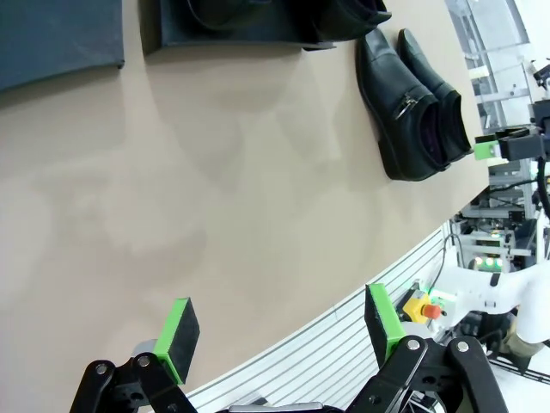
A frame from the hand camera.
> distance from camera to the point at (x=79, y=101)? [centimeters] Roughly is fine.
25 cm.
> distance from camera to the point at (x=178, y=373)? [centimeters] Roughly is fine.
11 cm.
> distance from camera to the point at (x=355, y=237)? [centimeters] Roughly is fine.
46 cm.
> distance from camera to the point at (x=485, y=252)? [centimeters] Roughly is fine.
225 cm.
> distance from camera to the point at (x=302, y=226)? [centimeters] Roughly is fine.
40 cm.
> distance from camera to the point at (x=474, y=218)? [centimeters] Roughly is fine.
236 cm.
